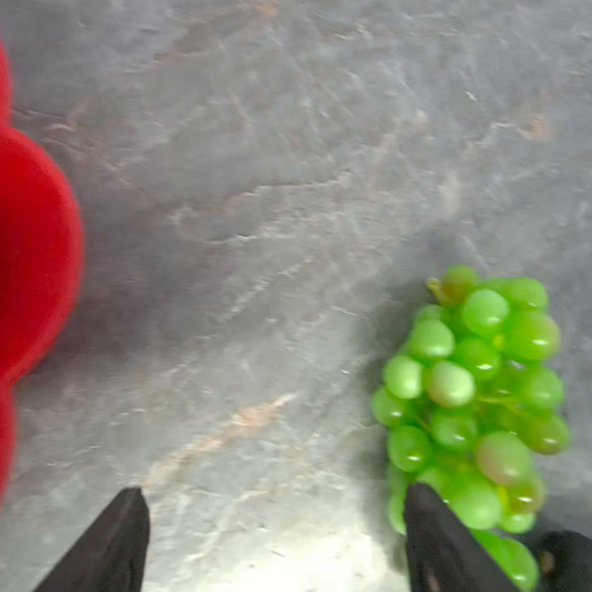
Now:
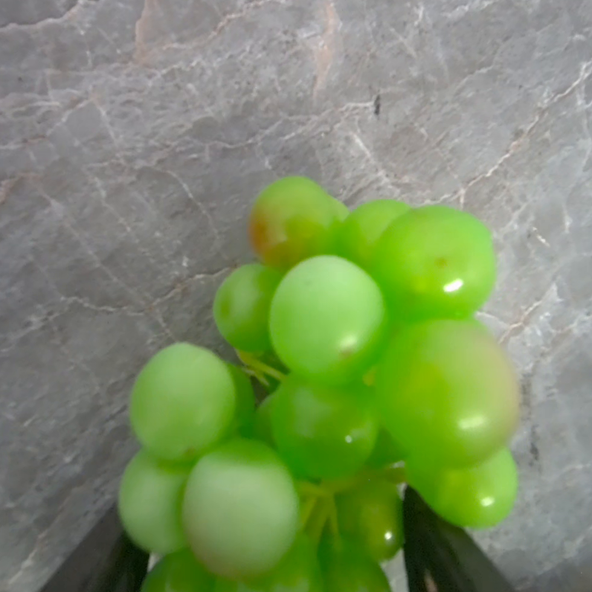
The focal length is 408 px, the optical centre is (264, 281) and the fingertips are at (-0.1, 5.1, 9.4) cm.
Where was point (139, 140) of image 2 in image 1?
[368, 236]
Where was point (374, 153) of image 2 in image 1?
[475, 246]
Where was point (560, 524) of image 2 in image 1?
[581, 459]
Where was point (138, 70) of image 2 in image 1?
[368, 204]
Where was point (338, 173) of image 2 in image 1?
[457, 255]
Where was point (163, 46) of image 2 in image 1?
[379, 193]
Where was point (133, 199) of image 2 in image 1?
[365, 263]
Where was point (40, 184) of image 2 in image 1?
[327, 254]
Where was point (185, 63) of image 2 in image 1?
[388, 201]
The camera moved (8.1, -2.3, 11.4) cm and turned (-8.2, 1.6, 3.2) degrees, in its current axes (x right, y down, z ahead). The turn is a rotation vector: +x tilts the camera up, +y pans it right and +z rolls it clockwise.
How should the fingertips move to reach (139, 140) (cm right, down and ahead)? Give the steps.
In image 1: (368, 236)
Lens distortion: small
Corrected for the turn = (368, 236) rotated by (8.2, -1.6, -3.2) degrees = (354, 170)
Shift in x = 354 − 139 = 215 px
Pixels from centre = 354 − 264 = 90 px
Depth = (focal length × move right − pixels from centre × move ahead) / shift = (408 × 8.1 − 90 × 11.4) / 215 = (3304.8 − 1026) / 215 = 2278.8 / 215 = 10.6 cm
Right of the camera ≈ -3.3 cm
Down from the camera ≈ -3.4 cm
Offset = (right, down, depth) − fingertips = (-3.3, -3.4, 10.6) − (-0.1, 5.1, 9.4) = (-3.2, -8.5, 1.2) cm
Between the fingers? no
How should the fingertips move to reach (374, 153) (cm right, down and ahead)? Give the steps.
In image 1: (475, 246)
Lens distortion: small
Corrected for the turn = (475, 246) rotated by (8.2, -1.6, -3.2) degrees = (462, 175)
Shift in x = 462 − 374 = 88 px
Pixels from centre = 462 − 264 = 198 px
Depth = (focal length × move right − pixels from centre × move ahead) / shift = (408 × 8.1 − 198 × 11.4) / 88 = (3304.8 − 2257.2) / 88 = 1047.6 / 88 = 11.9 cm
Right of the camera ≈ 3.2 cm
Down from the camera ≈ -3.5 cm
Offset = (right, down, depth) − fingertips = (3.2, -3.5, 11.9) − (-0.1, 5.1, 9.4) = (3.3, -8.6, 2.5) cm
Between the fingers? no
